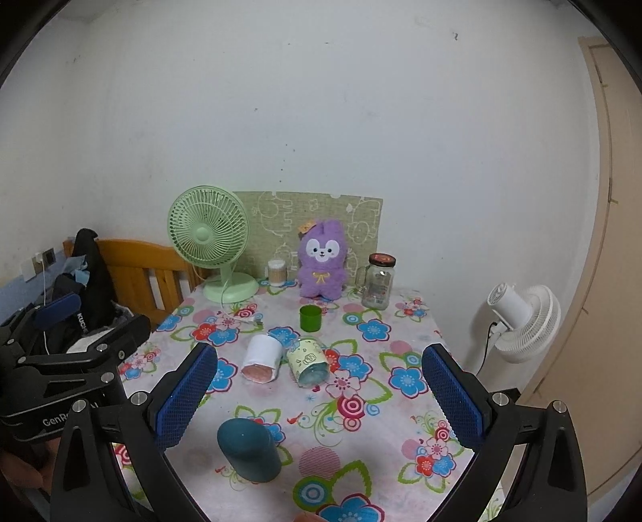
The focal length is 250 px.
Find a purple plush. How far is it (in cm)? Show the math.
Location: (324, 247)
Endpoints: (322, 221), (322, 296)
Span in pixels = 296 - 221 = 75 px
Real span ≈ 21.9 cm
Distance = focal length · real span / span in pixels = 250 · 21.9 / 75 = 73.0 cm
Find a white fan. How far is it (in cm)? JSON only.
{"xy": [529, 318], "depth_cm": 57.8}
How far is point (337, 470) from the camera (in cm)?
26.6
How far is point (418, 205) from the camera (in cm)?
68.7
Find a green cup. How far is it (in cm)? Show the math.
Location: (311, 312)
Endpoints: (310, 304), (310, 332)
Span in pixels = 332 - 304 = 28 px
Real span ≈ 6.6 cm
Distance = focal length · real span / span in pixels = 250 · 6.6 / 28 = 58.9 cm
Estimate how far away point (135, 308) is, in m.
0.882
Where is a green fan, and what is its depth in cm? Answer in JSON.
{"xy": [208, 227], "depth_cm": 53.3}
